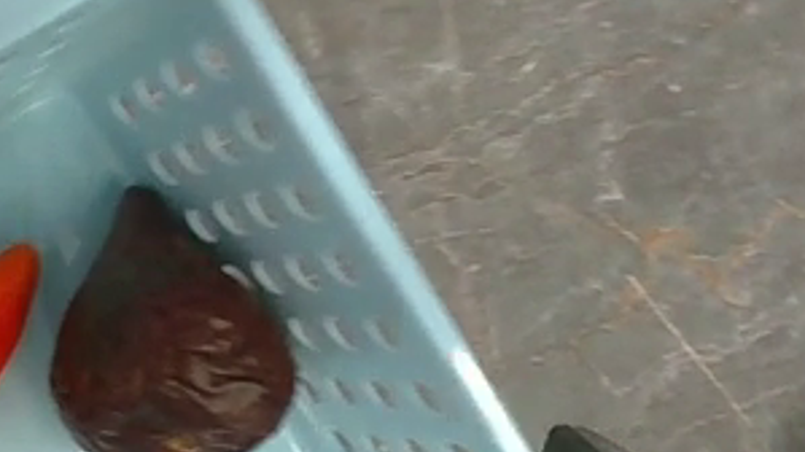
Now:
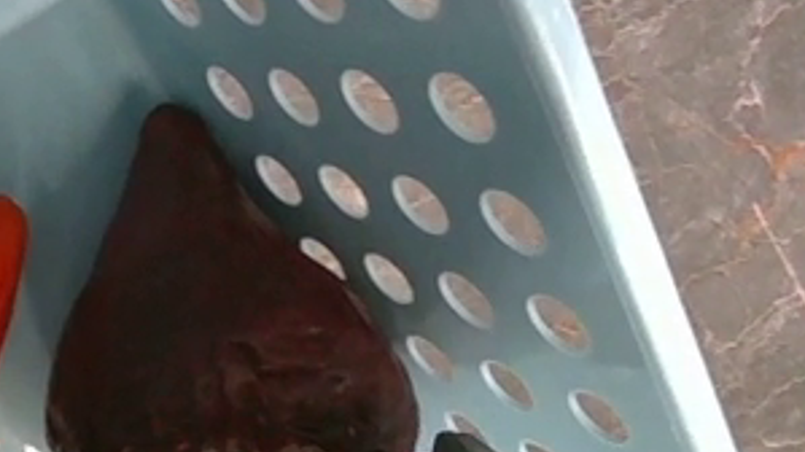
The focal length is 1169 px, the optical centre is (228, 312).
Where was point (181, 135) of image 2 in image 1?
[141, 203]
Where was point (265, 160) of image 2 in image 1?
[190, 212]
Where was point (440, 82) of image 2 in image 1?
[242, 117]
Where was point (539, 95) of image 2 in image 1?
[280, 109]
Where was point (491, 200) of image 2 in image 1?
[288, 189]
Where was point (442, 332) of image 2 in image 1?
[302, 305]
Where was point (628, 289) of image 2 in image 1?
[358, 224]
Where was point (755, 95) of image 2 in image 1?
[615, 192]
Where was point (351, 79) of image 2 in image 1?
[208, 131]
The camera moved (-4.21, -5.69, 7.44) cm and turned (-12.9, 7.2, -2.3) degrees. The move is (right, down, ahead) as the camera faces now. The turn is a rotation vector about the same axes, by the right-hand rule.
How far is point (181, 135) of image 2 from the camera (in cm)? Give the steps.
Match in image 1: (141, 203)
Lens distortion: small
With the camera's turn undone = (141, 203) rotated by (12.9, -7.2, 2.3) degrees = (-7, -85)
Shift in y = -85 - 135 = -220 px
Pixels from centre = -85 - 312 = -397 px
Depth = (focal length · move down - pixels from centre · move ahead) / shift = (1169 · (-5.69) - (-397) · 7.44) / (-220) = (-6651.61 - (-2953.68)) / (-220) = -3697.93 / (-220) = 16.8 cm
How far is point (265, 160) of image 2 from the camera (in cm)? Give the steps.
Match in image 1: (190, 212)
Lens distortion: small
With the camera's turn undone = (190, 212) rotated by (12.9, -7.2, 2.3) degrees = (45, -71)
Shift in y = -71 - 160 = -231 px
Pixels from centre = -71 - 312 = -383 px
Depth = (focal length · move down - pixels from centre · move ahead) / shift = (1169 · (-5.69) - (-383) · 7.44) / (-231) = (-6651.61 - (-2849.52)) / (-231) = -3802.09 / (-231) = 16.5 cm
